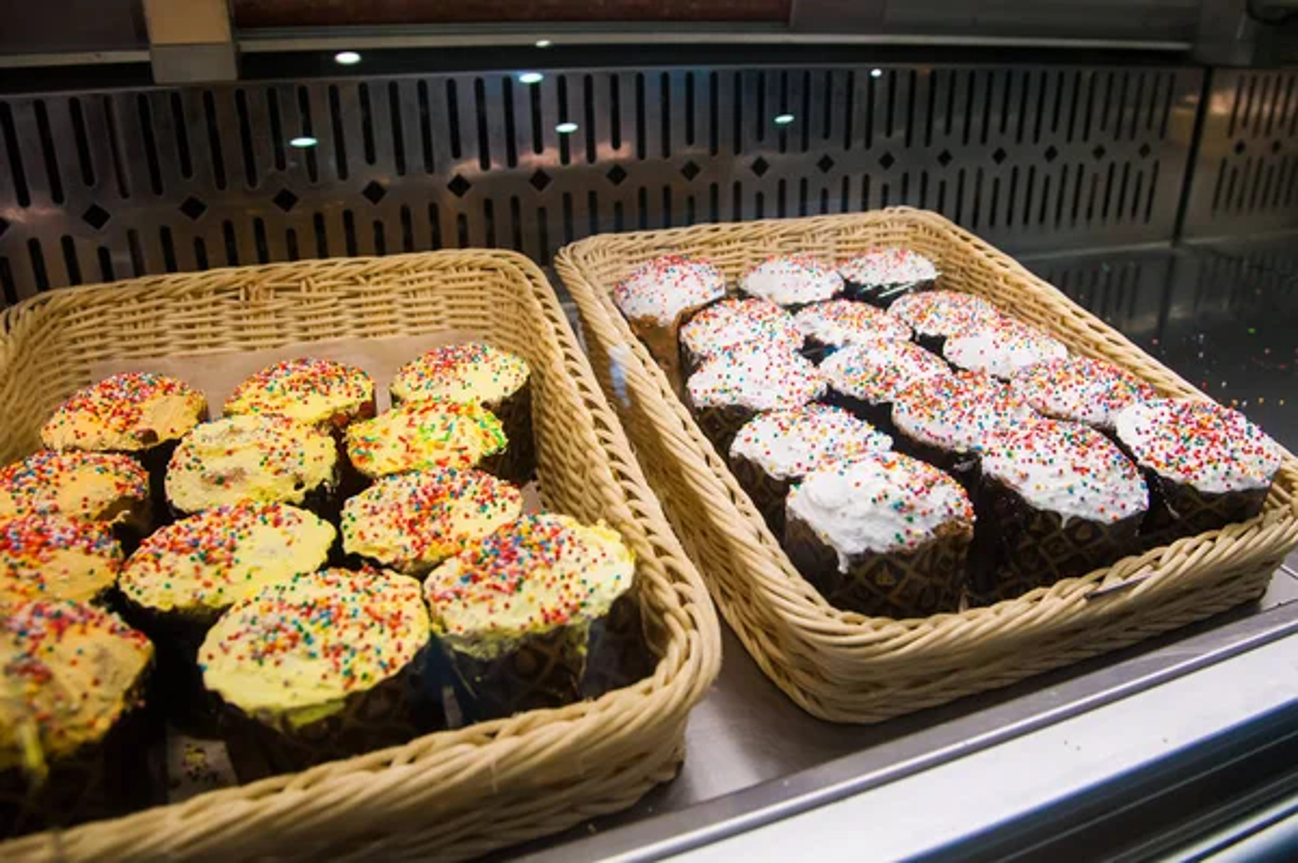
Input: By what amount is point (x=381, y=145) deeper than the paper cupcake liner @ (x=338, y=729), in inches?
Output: 9.9 inches farther.
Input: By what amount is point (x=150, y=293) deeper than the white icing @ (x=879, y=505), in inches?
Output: 6.2 inches farther.
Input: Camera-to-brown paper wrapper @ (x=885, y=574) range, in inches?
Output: Close to 20.9 inches.
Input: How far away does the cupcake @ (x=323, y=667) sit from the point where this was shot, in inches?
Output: I'd estimate 18.7 inches.
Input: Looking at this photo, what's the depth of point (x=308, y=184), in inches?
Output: Roughly 28.3 inches from the viewpoint.
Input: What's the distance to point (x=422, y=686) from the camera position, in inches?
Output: 19.4 inches.
